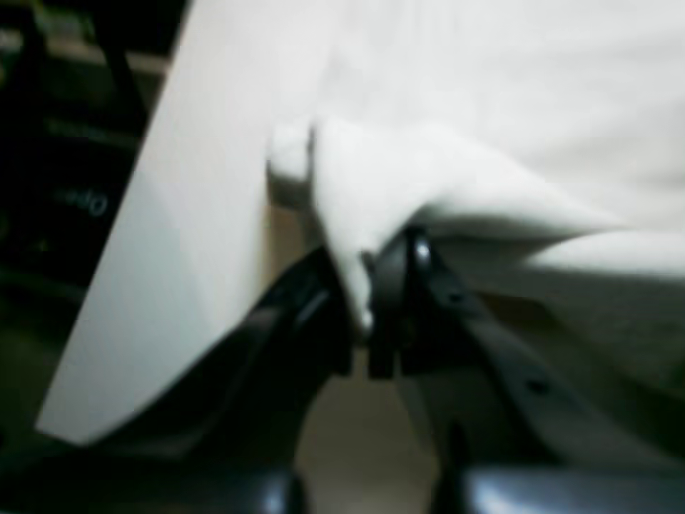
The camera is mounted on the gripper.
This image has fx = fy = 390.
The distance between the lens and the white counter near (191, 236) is 305 millimetres.
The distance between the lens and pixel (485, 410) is 66 millimetres.
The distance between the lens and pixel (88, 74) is 915 millimetres.
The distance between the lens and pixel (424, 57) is 274 millimetres.
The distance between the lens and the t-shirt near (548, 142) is 240 millimetres.
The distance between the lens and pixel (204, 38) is 341 millimetres.
